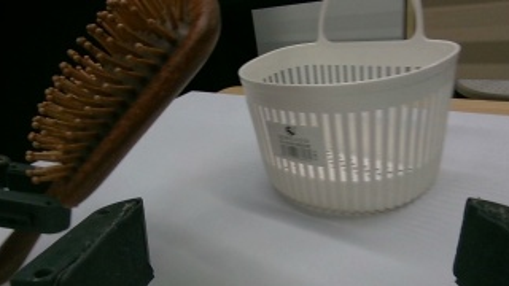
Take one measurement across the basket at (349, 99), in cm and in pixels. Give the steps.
Actual size ~ 13.8 cm
Edge pixels: (248, 107), (447, 107)
Size in the image = 447 - 248 = 199 px
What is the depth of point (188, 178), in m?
0.351
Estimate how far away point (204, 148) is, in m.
0.410
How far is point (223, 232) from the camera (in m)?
0.264
